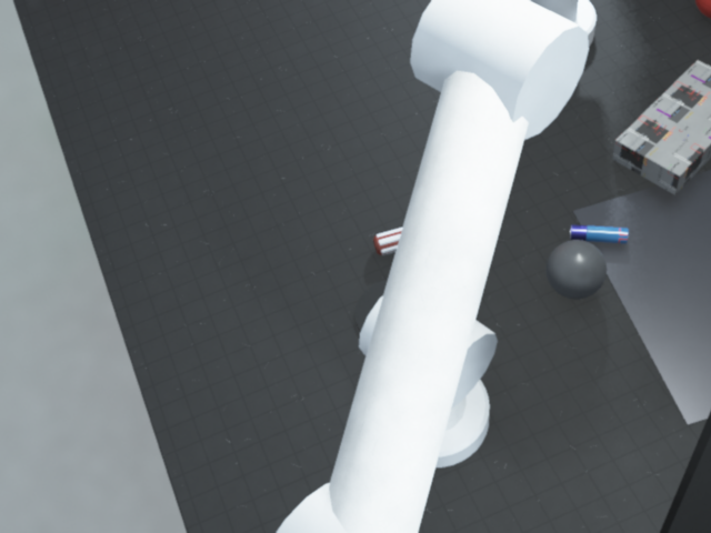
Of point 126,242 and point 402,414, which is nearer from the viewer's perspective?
point 402,414

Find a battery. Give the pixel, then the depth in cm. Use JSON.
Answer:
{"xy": [599, 233], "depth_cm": 116.6}

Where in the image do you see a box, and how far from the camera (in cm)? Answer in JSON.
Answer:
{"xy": [686, 127], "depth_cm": 121.6}

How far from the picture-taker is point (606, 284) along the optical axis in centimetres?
114.7

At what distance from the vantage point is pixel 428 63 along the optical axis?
731 mm

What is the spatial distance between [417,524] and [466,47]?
334mm

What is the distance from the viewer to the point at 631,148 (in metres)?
1.207

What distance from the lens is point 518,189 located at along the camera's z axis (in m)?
1.238

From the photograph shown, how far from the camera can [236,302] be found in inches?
46.76

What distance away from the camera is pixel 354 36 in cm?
142.6

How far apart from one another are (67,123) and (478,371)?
2.457 ft

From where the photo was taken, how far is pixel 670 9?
1387 mm

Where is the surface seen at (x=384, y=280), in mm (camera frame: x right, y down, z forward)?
(35, 16, 1178)

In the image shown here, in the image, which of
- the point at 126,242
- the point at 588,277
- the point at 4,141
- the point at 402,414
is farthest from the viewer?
the point at 4,141

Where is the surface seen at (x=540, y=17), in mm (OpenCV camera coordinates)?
(129, -174, 695)

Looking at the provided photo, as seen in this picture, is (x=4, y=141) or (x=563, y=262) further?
(x=4, y=141)

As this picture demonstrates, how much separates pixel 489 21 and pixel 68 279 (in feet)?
5.856

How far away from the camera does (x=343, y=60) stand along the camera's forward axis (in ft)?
4.595

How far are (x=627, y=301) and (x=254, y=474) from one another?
459 millimetres
